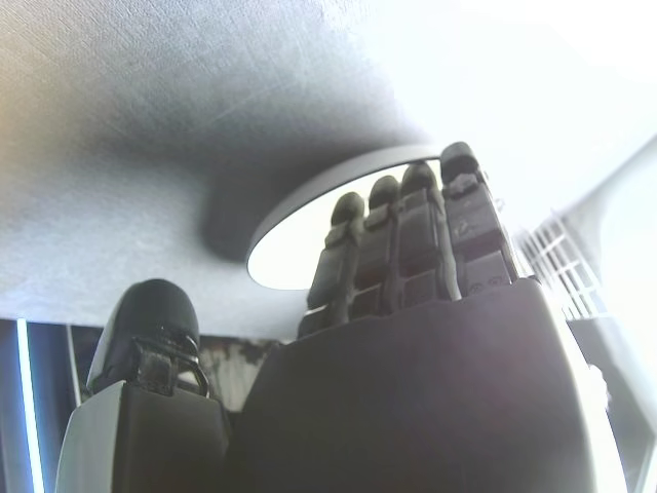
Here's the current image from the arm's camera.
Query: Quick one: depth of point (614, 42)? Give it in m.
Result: The depth is 0.193 meters.
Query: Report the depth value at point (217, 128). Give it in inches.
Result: That's 5.7 inches.
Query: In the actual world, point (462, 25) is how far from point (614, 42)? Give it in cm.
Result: roughly 12.2 centimeters
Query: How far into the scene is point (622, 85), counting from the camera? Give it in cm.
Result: I'd say 24.7 centimeters.
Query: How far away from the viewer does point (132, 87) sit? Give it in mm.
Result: Roughly 116 millimeters from the viewpoint.
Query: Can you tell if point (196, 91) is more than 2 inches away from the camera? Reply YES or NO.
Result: YES
